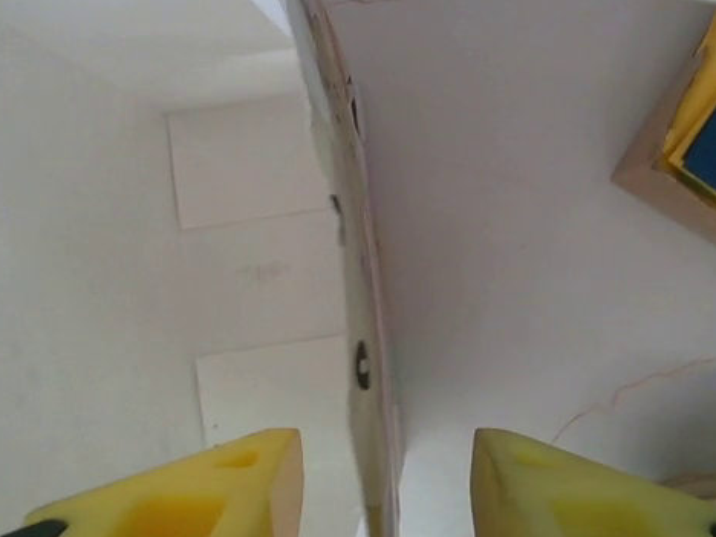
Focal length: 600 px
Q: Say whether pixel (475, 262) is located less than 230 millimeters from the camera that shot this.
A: Nope
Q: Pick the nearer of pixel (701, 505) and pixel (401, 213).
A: pixel (701, 505)
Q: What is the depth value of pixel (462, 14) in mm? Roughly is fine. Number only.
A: 321
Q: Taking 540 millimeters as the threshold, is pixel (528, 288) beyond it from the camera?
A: Nope
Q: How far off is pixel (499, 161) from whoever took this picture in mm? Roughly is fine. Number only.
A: 321
